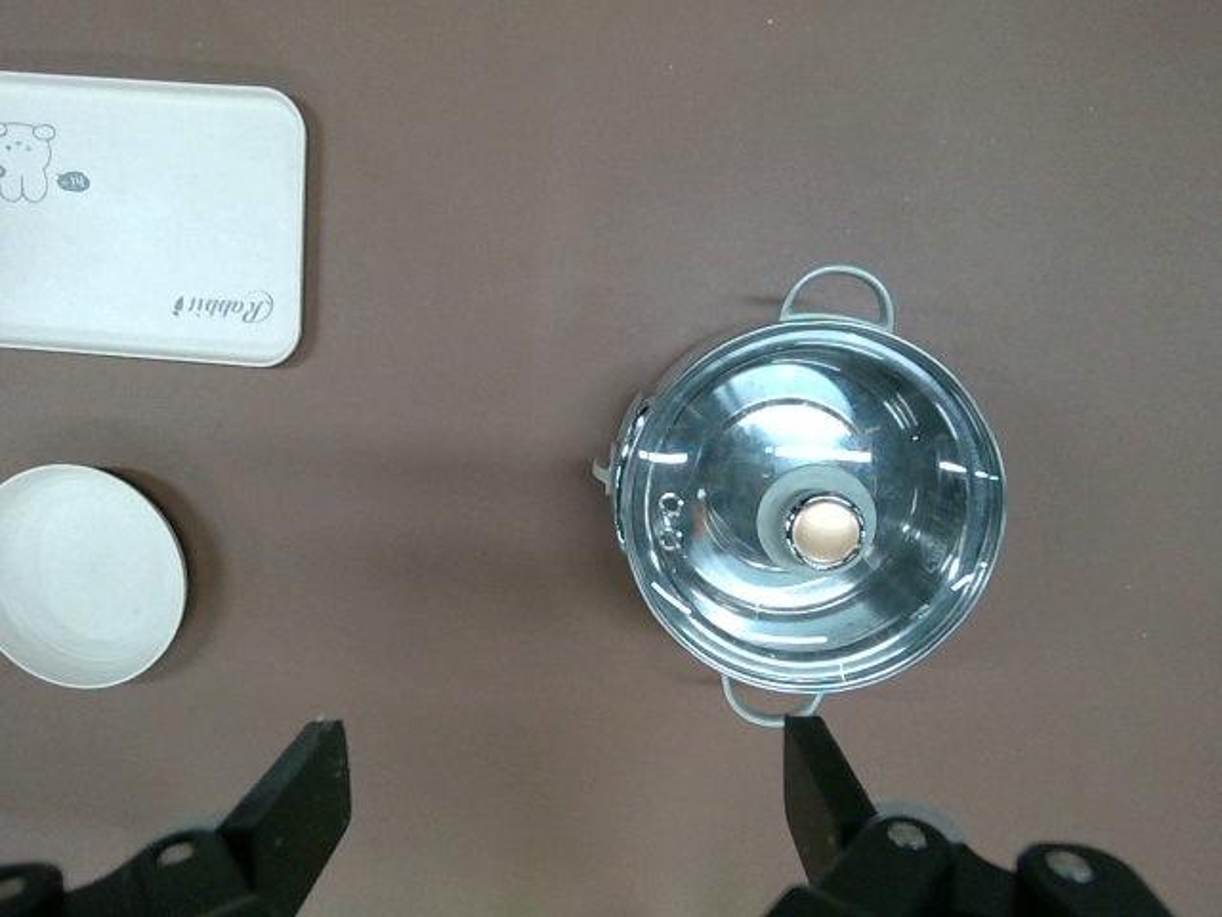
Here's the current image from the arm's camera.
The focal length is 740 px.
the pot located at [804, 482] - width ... 24.3 cm.
